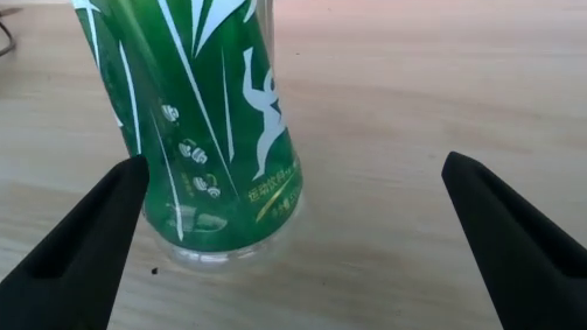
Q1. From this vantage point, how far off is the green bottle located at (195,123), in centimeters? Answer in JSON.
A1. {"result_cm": 11.5}

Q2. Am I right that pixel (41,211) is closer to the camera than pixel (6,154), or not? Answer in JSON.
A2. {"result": true}

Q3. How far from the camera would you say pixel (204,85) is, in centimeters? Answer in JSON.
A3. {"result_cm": 10.9}

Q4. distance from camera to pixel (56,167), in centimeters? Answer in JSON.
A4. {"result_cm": 22.4}

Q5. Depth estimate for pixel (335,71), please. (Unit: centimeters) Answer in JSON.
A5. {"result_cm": 29.8}

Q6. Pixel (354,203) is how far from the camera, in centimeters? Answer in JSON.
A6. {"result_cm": 18.8}

